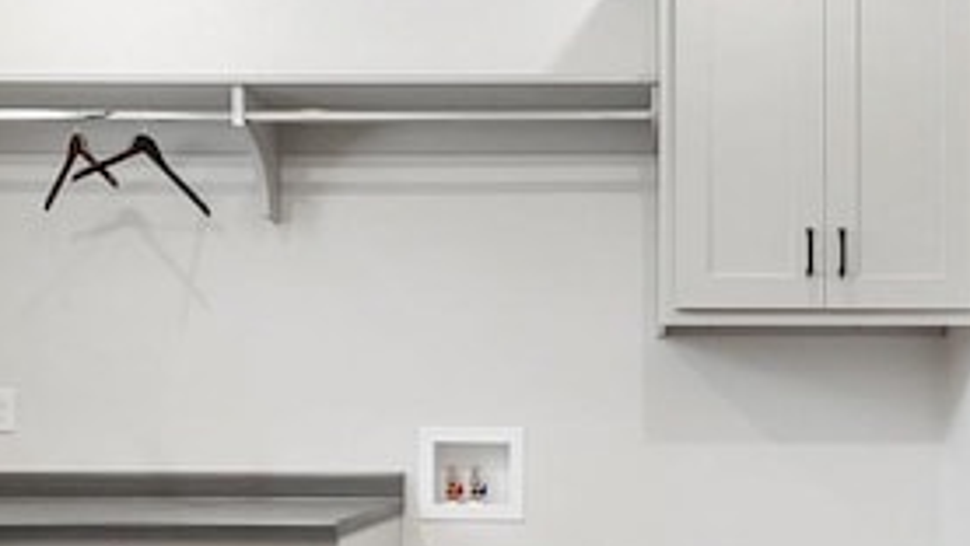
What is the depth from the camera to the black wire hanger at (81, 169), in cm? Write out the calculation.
Opposite edges: (42, 205), (115, 179)
True size parallel to the image plane ≈ 18.7 cm
Size in the image = √((115 − 42)² + (205 − 179)²) = 77 px
Focal length ≈ 1190 px
Distance = focal length × true size / size in the image = 1190 × 18.7 / 77 = 289.0 cm
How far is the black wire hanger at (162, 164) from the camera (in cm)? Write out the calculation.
Opposite edges: (72, 173), (212, 213)
True size parallel to the image plane ≈ 35.1 cm
Size in the image = √((212 − 72)² + (213 − 173)²) = 146 px
Distance = focal length × true size / size in the image = 1190 × 35.1 / 146 = 286.1 cm
